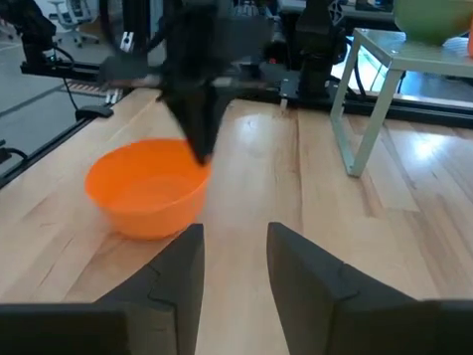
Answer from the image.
For alignment with the orange bowl at pixel (145, 182), would you move the gripper left or right? -> left
Distance from the jaw tips to the orange bowl at pixel (145, 182) along the approach axis? (in cm) A rough figure will do. Just the number. -> 26
